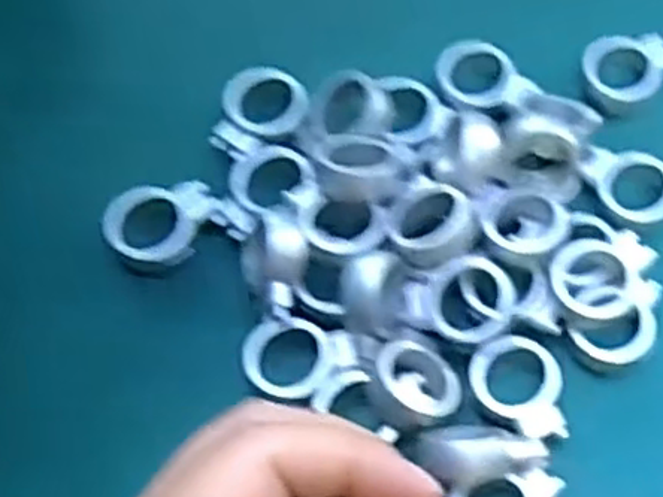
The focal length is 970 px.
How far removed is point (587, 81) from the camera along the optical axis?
1.080 ft

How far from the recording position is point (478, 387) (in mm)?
281

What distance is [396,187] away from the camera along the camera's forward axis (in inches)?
12.14

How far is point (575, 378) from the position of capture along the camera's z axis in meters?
0.29

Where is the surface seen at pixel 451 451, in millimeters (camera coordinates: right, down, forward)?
(34, 57, 265)

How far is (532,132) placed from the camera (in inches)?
11.99

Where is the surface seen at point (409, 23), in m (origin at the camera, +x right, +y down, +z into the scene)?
(0.039, -0.099, 0.454)

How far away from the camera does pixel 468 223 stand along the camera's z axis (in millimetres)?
297

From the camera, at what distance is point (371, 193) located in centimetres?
30.5

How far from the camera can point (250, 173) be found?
327mm

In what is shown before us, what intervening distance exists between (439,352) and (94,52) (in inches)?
7.77

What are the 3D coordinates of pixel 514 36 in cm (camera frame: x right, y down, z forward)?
(8.5, -9.4, 44.7)

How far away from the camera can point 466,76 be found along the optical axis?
337 mm
